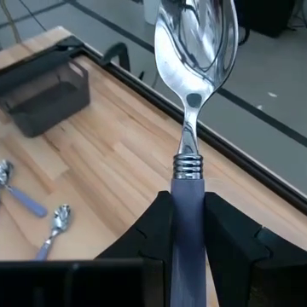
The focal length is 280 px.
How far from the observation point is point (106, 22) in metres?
2.487

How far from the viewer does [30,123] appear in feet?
1.940

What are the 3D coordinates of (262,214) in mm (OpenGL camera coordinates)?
(203, -114, -505)

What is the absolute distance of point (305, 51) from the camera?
2.238m

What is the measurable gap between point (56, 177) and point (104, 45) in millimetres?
1959

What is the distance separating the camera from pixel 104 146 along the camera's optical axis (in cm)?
60.8

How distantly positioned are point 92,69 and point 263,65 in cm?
176.8

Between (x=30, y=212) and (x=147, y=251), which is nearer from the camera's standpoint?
(x=147, y=251)

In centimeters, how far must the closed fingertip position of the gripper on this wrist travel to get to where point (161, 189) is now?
43.7

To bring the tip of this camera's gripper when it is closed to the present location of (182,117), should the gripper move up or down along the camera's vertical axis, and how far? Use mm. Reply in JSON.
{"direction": "up", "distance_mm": 100}

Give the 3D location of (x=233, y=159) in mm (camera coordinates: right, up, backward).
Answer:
(168, -14, -575)

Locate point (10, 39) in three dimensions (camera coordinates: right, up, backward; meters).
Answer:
(-1.176, 0.939, -2.335)

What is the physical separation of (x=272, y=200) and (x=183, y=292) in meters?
0.483

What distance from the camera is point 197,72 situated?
0.107 metres

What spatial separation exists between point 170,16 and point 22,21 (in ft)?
9.615

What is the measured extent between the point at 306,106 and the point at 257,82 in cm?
38.1

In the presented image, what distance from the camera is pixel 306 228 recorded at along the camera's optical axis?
0.486 meters

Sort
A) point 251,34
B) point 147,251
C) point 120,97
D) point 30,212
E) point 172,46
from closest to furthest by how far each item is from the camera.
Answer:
point 147,251
point 172,46
point 30,212
point 120,97
point 251,34

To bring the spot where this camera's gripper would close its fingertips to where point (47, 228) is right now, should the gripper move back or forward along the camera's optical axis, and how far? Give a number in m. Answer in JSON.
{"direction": "forward", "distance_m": 0.391}

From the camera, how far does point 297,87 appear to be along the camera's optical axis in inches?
77.53

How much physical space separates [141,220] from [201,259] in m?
0.032

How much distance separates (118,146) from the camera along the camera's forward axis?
608 mm

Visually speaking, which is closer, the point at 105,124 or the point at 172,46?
the point at 172,46

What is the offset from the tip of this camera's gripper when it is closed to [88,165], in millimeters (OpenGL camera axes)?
(-149, -5, -471)

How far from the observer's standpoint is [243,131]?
171.7 centimetres

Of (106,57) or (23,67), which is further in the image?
(106,57)

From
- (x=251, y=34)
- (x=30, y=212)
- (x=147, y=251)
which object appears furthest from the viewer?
(x=251, y=34)
